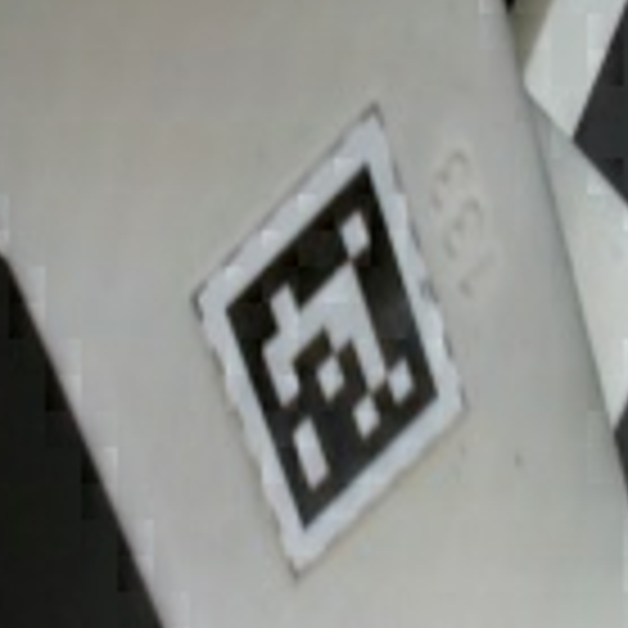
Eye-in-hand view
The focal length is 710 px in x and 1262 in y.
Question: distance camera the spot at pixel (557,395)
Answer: Approx. 9.0 centimetres.

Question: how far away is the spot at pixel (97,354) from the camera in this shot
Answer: Approx. 8.3 centimetres.

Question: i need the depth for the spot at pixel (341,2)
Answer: Approx. 7.9 centimetres.

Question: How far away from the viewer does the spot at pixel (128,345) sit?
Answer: Approx. 8.3 centimetres.

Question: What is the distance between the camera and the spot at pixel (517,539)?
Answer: Approx. 9.3 centimetres.

